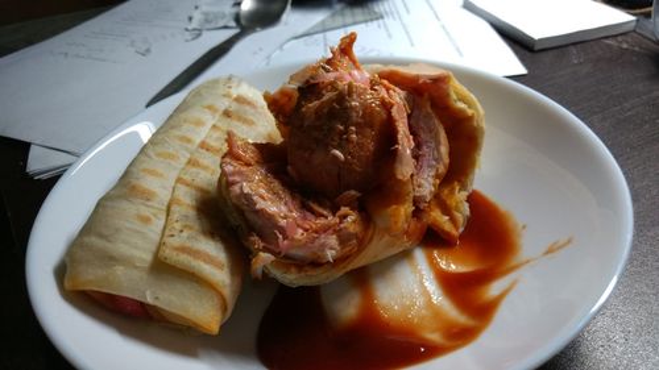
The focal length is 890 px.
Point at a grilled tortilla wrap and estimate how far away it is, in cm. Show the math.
Pixel: (173, 215)
Edge pixels: (136, 299), (231, 78)
Apparent span = √((231 − 136)² + (299 − 78)²) = 241 px
Real span ≈ 9.7 cm
Depth = focal length × real span ÷ apparent span = 890 × 9.7 ÷ 241 = 35.8 cm
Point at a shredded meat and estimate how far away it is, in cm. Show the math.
Pixel: (339, 161)
Edge pixels: (244, 237), (444, 79)
Apparent span = √((444 − 244)² + (237 − 79)²) = 255 px
Real span ≈ 10.5 cm
Depth = focal length × real span ÷ apparent span = 890 × 10.5 ÷ 255 = 36.6 cm
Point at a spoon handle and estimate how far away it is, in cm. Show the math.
Pixel: (199, 66)
Edge pixels: (146, 105), (252, 28)
Apparent span = √((252 − 146)² + (105 − 28)²) = 131 px
Real span ≈ 8.5 cm
Depth = focal length × real span ÷ apparent span = 890 × 8.5 ÷ 131 = 57.7 cm
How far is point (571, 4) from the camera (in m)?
0.64
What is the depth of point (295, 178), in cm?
37.2
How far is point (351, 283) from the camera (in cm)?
38.2
